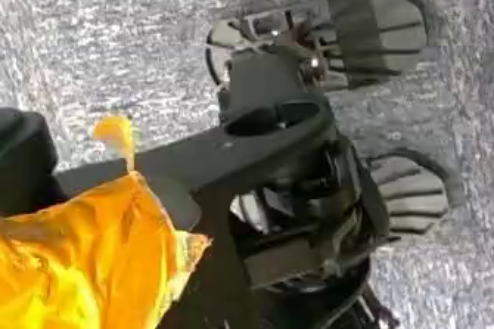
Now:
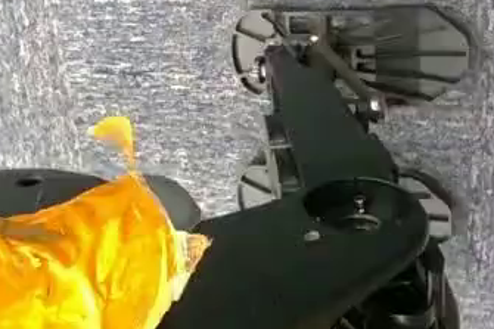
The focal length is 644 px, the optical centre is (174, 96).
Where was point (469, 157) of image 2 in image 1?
[450, 125]
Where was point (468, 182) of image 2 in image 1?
[454, 150]
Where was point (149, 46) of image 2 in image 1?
[134, 77]
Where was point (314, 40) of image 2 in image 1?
[277, 36]
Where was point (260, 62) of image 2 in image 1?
[228, 67]
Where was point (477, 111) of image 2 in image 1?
[446, 78]
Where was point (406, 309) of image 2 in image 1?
[315, 197]
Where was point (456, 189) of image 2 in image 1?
[445, 160]
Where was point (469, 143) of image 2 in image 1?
[447, 111]
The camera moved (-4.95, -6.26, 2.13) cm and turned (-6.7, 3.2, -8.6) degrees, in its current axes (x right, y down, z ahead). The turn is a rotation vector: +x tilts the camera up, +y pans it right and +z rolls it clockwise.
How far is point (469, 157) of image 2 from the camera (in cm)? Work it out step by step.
Same point in image 1: (450, 125)
Lens distortion: small
Without the rotation = (450, 125) rotated by (6.7, -3.2, 8.6) degrees = (406, 87)
Disparity in y = 87 − 157 = -70 px
Pixels from centre = 87 − 96 = -9 px
Depth = (focal length × move down − pixels from centre × move ahead) ÷ disparity = (644 × (-6.26) − (-9) × 2.13) ÷ (-70) = (-4031.44 − (-19.17)) ÷ (-70) = -4012.27 ÷ (-70) = 57.3 cm
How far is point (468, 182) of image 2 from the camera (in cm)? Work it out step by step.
Same point in image 1: (454, 150)
Lens distortion: small
Without the rotation = (454, 150) rotated by (6.7, -3.2, 8.6) degrees = (405, 112)
Disparity in y = 112 − 182 = -70 px
Pixels from centre = 112 − 96 = 16 px
Depth = (focal length × move down − pixels from centre × move ahead) ÷ disparity = (644 × (-6.26) − 16 × 2.13) ÷ (-70) = (-4031.44 − 34.08) ÷ (-70) = -4065.52 ÷ (-70) = 58.1 cm
